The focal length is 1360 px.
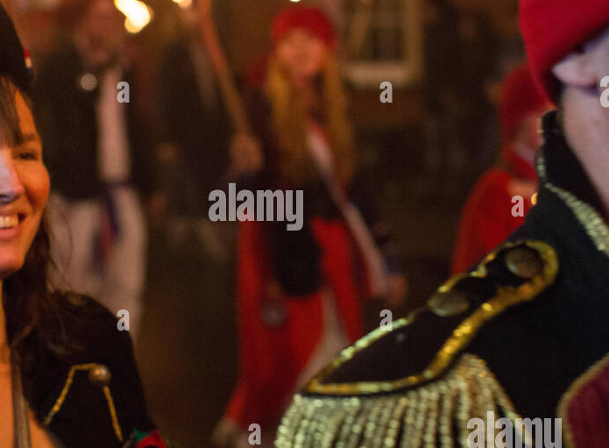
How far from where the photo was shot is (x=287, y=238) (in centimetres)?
609

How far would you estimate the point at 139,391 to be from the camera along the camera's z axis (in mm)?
2643

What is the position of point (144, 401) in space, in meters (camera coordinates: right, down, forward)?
(-0.31, 0.35, 2.66)

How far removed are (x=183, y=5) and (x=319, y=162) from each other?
2.15m

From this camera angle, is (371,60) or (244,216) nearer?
(244,216)

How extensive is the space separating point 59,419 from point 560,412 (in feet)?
3.92

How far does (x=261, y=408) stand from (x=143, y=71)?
10860 millimetres

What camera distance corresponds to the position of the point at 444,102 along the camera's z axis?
46.2ft

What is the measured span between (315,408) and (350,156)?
478 cm

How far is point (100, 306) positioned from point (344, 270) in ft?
11.7

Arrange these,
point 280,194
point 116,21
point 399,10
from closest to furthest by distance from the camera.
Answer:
1. point 280,194
2. point 116,21
3. point 399,10

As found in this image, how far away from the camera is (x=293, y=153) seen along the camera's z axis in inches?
245

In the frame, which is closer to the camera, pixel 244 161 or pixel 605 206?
pixel 605 206

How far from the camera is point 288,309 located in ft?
20.2

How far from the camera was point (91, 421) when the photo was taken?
247 cm

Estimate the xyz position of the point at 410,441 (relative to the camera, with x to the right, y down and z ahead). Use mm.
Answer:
(116, 238, 1492)

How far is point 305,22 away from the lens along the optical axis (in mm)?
6558

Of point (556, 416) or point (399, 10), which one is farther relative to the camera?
point (399, 10)

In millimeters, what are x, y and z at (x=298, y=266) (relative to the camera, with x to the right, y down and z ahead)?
(-28, 193, 6110)

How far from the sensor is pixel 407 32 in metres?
16.5

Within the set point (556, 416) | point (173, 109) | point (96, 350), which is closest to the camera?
point (556, 416)

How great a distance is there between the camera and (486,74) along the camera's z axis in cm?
1373

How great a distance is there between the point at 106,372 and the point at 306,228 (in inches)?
142
